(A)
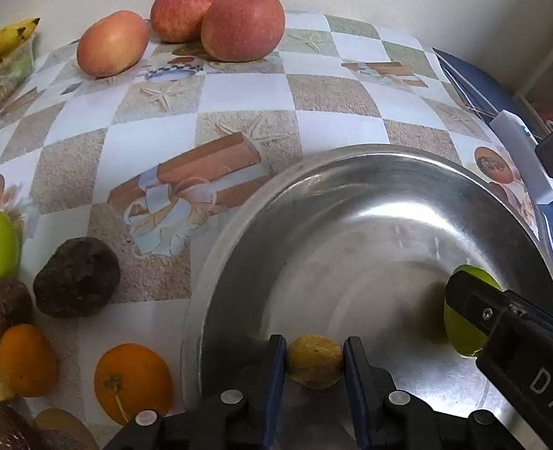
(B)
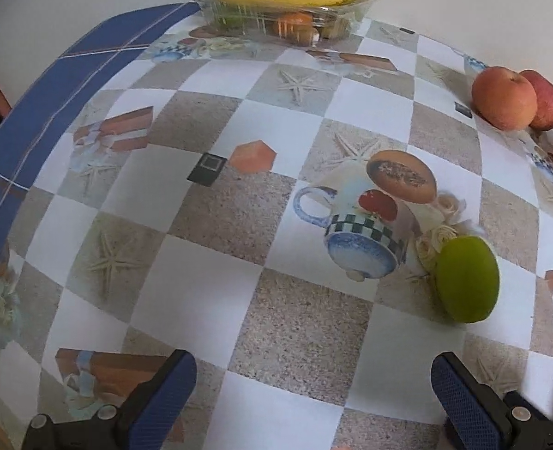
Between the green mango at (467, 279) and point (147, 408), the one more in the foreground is point (147, 408).
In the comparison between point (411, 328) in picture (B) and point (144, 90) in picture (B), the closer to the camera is point (411, 328) in picture (B).
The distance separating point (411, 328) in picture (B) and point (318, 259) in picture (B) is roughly 7 cm.
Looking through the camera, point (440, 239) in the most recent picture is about 16 cm away.
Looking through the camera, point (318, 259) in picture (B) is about 16 cm away.
